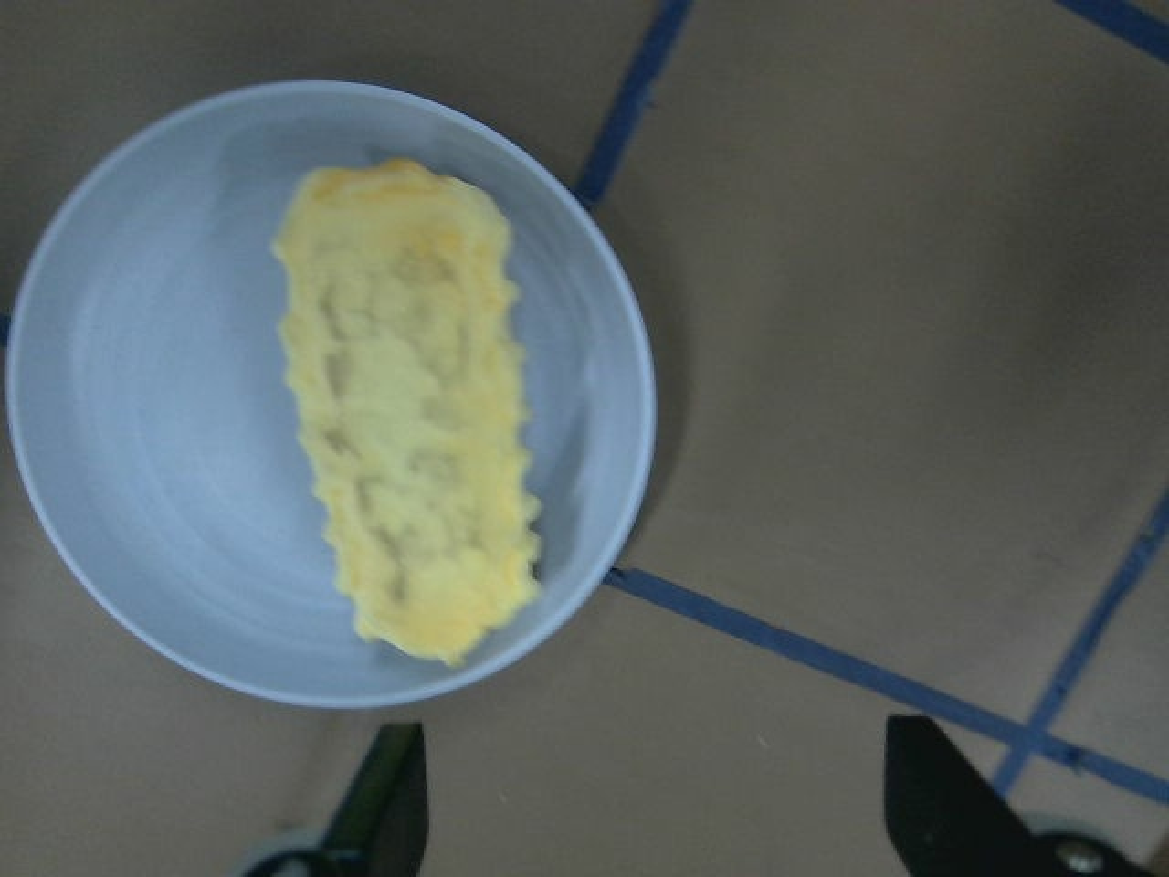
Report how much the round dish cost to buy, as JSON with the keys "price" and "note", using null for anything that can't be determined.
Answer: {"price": null, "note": "The photo doesn't show what the dish cost, so I can't tell."}
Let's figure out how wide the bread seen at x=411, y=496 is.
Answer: 6.6 cm
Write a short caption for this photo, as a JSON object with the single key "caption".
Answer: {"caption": "A yellow, ruffle-edged oblong item rests in a pale round bowl on a brown surface crossed by blue lines, with dark gripper fingers at the bottom edge."}
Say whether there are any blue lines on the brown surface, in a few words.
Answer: Yes, there are blue lines.
